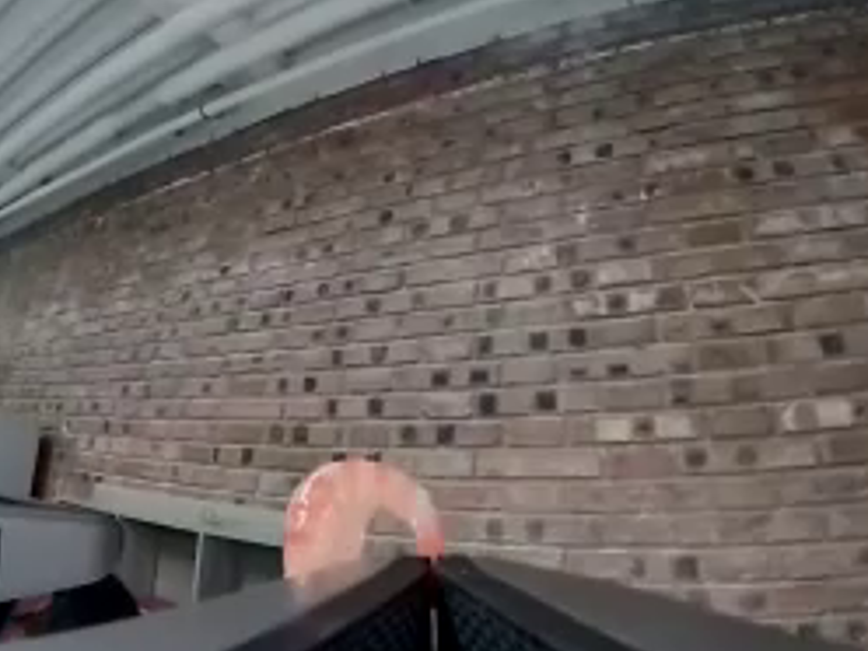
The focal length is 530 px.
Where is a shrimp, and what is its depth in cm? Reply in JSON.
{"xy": [327, 523], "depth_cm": 12.1}
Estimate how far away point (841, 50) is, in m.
0.916
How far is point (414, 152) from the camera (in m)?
1.301
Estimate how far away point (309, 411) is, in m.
1.160
